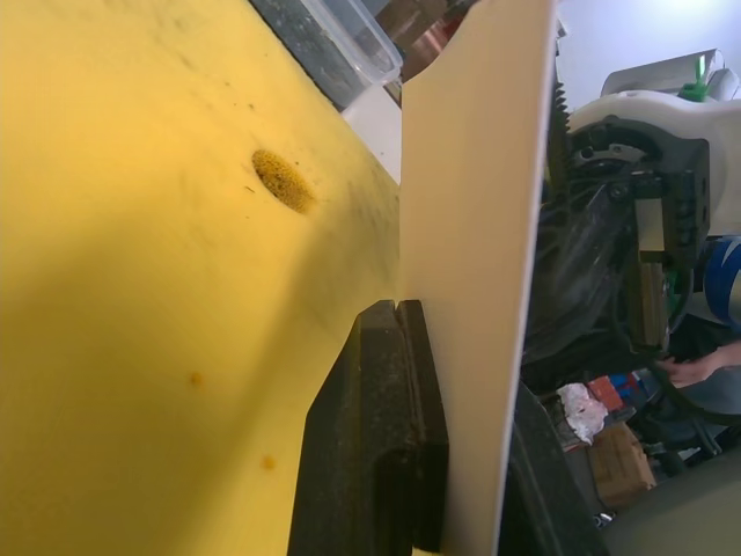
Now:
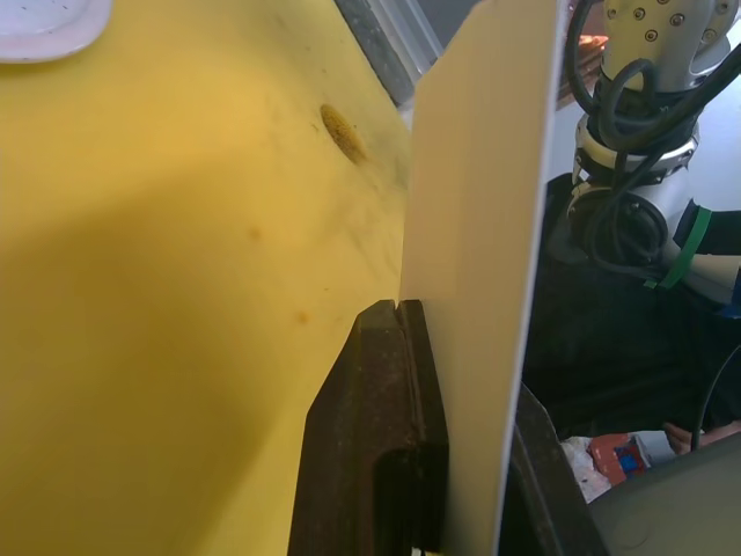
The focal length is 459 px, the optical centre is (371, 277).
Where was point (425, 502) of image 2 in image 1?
on the gripper
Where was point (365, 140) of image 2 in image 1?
[310, 175]
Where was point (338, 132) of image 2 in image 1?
[278, 181]
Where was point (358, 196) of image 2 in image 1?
[312, 255]
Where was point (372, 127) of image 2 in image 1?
[316, 154]
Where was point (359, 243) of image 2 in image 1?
[322, 319]
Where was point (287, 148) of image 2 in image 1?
[218, 235]
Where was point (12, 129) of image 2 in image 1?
out of view
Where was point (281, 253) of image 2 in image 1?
[230, 387]
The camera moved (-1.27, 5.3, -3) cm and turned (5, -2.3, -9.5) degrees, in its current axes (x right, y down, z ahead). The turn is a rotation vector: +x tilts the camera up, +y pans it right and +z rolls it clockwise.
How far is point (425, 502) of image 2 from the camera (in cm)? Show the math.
Match in image 1: it moves with the camera, so can't triangulate
Depth ≈ 6.0 cm
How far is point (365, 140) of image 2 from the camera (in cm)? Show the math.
Match in image 1: (310, 175)
Lens distortion: small
With the camera's turn undone = (310, 175) rotated by (-5, 2.3, 9.5) degrees = (343, 210)
Shift in y = 210 - 140 = 70 px
Pixels from centre = 210 - 277 = -67 px
Depth = (focal length * move down - pixels from centre * move ahead) / shift = (459 * 5.3 - (-67) * (-3)) / 70 = (2432.7 - 201) / 70 = 2231.7 / 70 = 31.9 cm
